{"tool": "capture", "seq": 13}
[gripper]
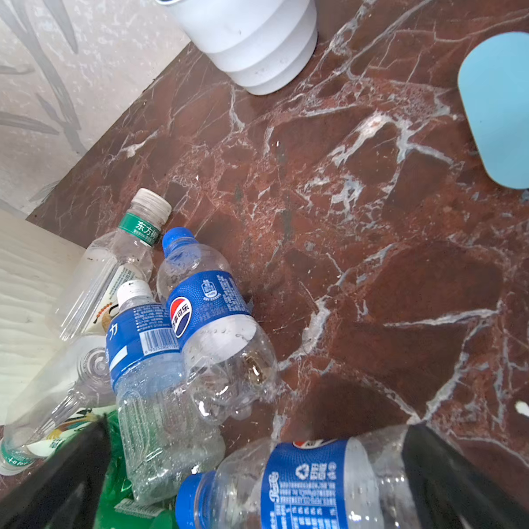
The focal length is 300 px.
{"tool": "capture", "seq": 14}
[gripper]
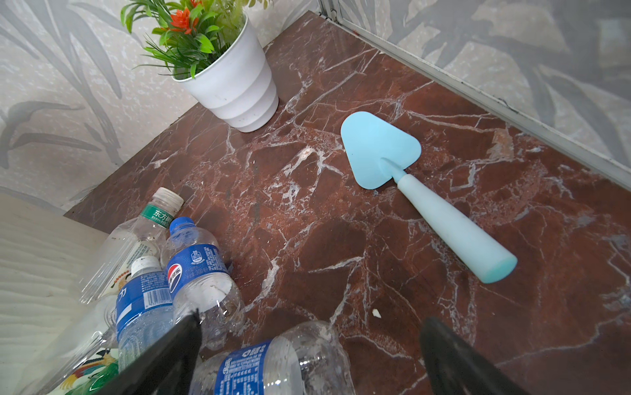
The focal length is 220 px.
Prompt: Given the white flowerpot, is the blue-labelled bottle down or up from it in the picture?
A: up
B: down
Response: B

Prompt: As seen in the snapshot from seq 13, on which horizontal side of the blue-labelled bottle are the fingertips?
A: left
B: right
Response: B

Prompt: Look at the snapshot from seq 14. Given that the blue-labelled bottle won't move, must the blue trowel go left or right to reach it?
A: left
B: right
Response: A

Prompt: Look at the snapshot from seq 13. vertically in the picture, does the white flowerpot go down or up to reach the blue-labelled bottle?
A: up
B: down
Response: B

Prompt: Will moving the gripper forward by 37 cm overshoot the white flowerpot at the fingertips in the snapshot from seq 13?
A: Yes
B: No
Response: A

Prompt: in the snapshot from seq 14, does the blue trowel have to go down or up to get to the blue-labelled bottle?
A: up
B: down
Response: B

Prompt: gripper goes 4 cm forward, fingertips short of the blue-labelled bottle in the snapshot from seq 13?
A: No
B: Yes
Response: B

